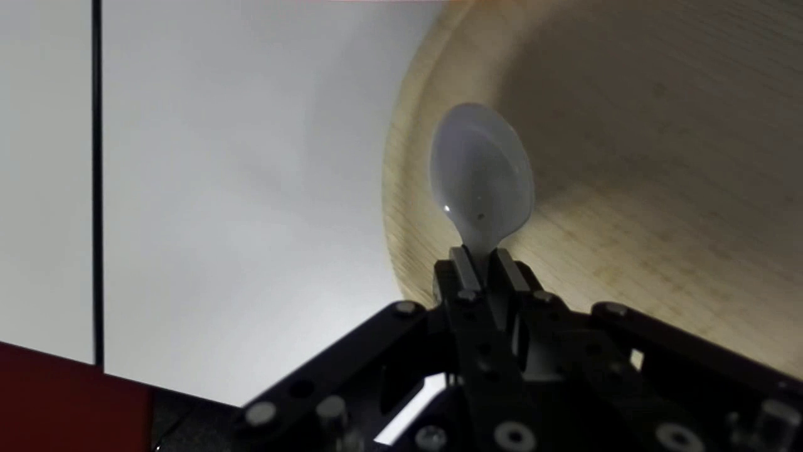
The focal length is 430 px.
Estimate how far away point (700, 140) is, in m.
0.19
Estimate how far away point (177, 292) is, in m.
0.28
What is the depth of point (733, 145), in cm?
18.9
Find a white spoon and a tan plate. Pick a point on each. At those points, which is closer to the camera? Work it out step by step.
White spoon: at (480, 176), depth ~ 16.7 cm
Tan plate: at (645, 90), depth ~ 19.6 cm
Compare the depths: 16.7 < 19.6
Closer: white spoon
